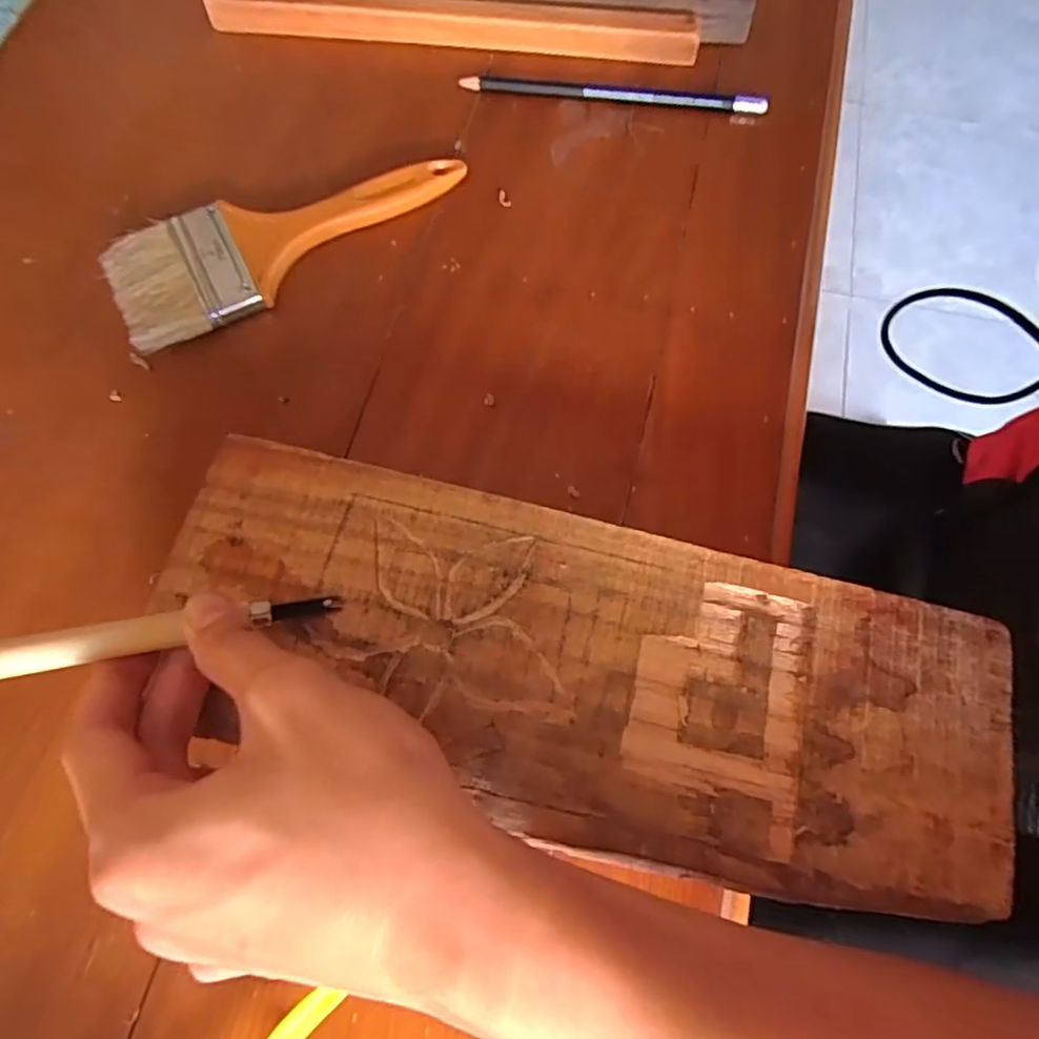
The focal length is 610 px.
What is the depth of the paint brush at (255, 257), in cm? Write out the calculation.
Edges: (115, 306), (467, 166)
Physical size parallel to the image plane ≈ 19.9 cm
Size in pixels = √((467 - 115)² + (306 - 166)²) = 379 px
Depth = focal length × physical size / size in pixels = 610 × 19.9 / 379 = 32.0 cm
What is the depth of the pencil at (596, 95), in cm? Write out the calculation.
Edges: (457, 84), (769, 107)
Physical size parallel to the image plane ≈ 18.1 cm
Size in pixels = √((769 - 457)² + (107 - 84)²) = 313 px
Depth = focal length × physical size / size in pixels = 610 × 18.1 / 313 = 35.3 cm
